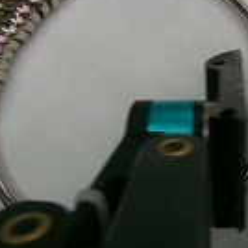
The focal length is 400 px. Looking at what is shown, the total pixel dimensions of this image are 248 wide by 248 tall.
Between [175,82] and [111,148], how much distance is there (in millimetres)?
25

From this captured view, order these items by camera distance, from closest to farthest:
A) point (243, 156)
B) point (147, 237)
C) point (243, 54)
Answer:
point (147, 237) < point (243, 156) < point (243, 54)

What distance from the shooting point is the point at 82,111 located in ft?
0.392

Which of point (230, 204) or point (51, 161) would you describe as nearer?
point (230, 204)

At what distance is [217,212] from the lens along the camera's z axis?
80 millimetres

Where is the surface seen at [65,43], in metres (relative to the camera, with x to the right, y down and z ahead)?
(-0.017, -0.025, 0.130)

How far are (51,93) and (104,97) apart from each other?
0.016 meters

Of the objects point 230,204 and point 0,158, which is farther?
point 0,158

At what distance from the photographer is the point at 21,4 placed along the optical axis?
13.2cm

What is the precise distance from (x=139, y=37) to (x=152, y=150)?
0.195ft

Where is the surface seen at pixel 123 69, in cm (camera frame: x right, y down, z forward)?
(0.0, -1.6, 12.1)

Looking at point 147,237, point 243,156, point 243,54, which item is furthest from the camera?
point 243,54

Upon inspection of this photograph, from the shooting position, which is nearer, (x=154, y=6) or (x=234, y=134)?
(x=234, y=134)

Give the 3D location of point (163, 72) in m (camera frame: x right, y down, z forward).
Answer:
(0.012, -0.015, 0.117)

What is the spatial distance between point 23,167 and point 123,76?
0.036m

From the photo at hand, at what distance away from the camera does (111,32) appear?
5.00 inches

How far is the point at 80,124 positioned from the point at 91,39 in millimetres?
28

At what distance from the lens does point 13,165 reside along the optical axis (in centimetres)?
11.9

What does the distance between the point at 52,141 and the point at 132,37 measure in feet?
0.124

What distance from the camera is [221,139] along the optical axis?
7.4 centimetres

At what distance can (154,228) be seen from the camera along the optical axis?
0.183ft

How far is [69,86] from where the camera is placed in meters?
0.124

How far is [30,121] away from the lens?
123 mm
